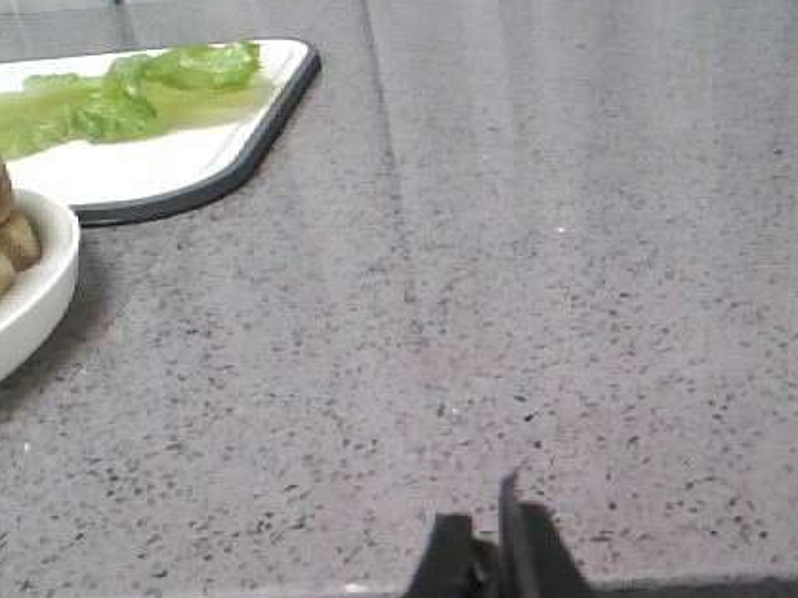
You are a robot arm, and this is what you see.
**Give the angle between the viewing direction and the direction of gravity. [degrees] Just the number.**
61

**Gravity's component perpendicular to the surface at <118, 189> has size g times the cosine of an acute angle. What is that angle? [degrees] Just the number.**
3

